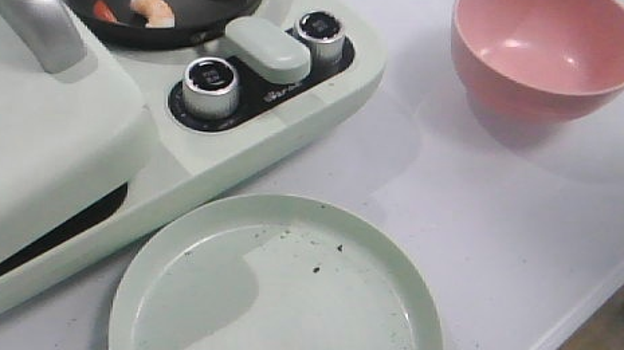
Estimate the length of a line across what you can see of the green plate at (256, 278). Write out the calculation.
Actual size ≈ 18.5 cm
Edge pixels: (119, 286), (441, 341)
Apparent size = sqrt((441 - 119)^2 + (341 - 286)^2) = 327 px
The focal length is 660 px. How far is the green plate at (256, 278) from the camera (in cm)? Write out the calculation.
Depth = focal length * actual size / apparent size = 660 * 18.5 / 327 = 37.3 cm
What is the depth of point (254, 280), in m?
0.400
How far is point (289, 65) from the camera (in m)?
0.366
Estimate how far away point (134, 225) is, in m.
0.369
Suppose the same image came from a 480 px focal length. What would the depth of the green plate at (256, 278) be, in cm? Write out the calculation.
Depth = focal length * actual size / apparent size = 480 * 18.5 / 327 = 27.2 cm
